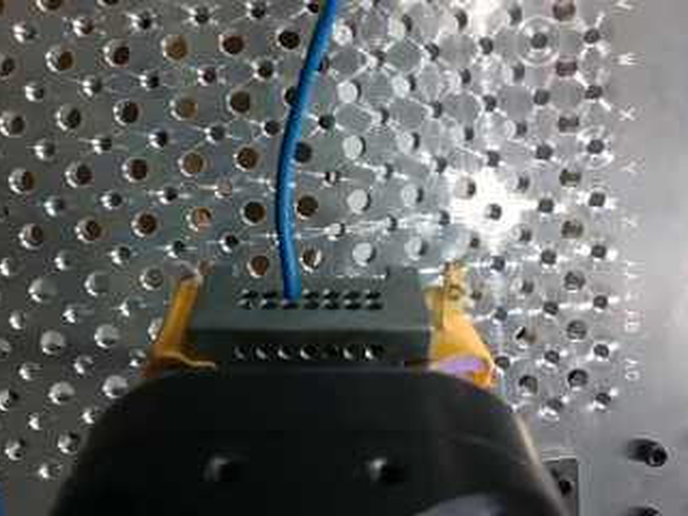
The surface at [351, 160] to the surface at [222, 403], how far? A rough figure will do.
7 inches
Compared to the dark connector at [304, 308], how much farther from the lens is the surface at [74, 381]?
Options: 3 inches | 5 inches | 9 inches | 17 inches
5 inches
How far away from the viewer does the surface at [142, 67] sit?
Options: 18 inches | 9 inches | 5 inches
9 inches
